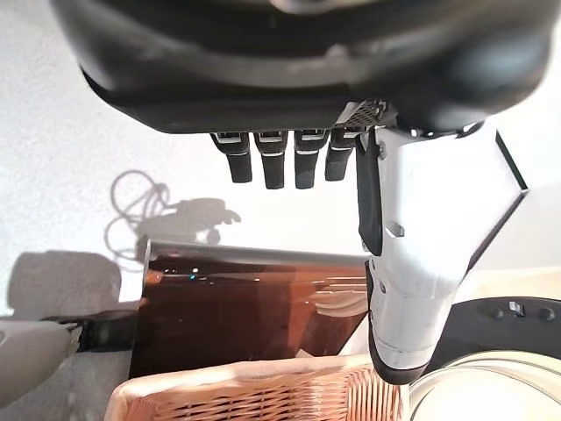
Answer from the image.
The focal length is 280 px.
**Question:** the depth at pixel (93, 203)?
**Answer:** ~429 mm.

**Question:** Check whether pixel (62, 145) lies at a greater depth than pixel (274, 383). Write 1 for yes and 0 for no.
**Answer:** 1

**Question:** I need the actual distance from pixel (274, 383) to pixel (174, 227), not the on-screen one.
**Answer:** ~323 mm.

**Question:** Estimate how far pixel (138, 142) lies from pixel (62, 145) in the physical scene.
**Answer:** ~104 mm.

**Question:** Please report the distance between the lens and pixel (174, 227).
**Answer:** ~471 mm.

**Question:** Camera-to-pixel (14, 227) range?
**Answer:** ~388 mm.

**Question:** From this vantage point, how far off is pixel (115, 120)?
**Answer:** ~467 mm.

